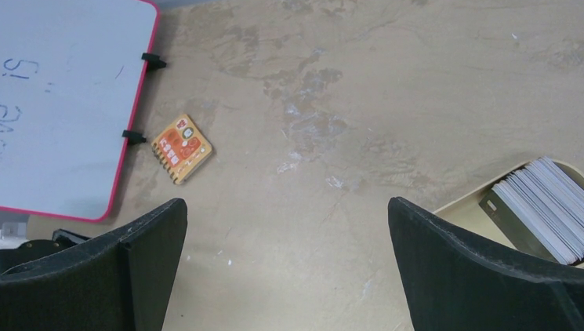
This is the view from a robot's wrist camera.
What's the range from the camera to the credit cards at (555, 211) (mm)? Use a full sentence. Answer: Measured from the camera, the credit cards at (555, 211) is 297 mm away.
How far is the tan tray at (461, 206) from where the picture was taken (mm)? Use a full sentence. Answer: The tan tray at (461, 206) appears at a camera distance of 379 mm.
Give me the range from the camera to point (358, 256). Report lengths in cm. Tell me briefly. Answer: Measured from the camera, point (358, 256) is 40.6 cm away.
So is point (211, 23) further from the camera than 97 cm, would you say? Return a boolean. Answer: False
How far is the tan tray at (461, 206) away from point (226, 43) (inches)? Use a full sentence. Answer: distance from the tan tray at (461, 206) to point (226, 43) is roughly 18.2 in
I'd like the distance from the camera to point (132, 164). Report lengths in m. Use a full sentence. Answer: In this image, the depth of point (132, 164) is roughly 0.598 m.
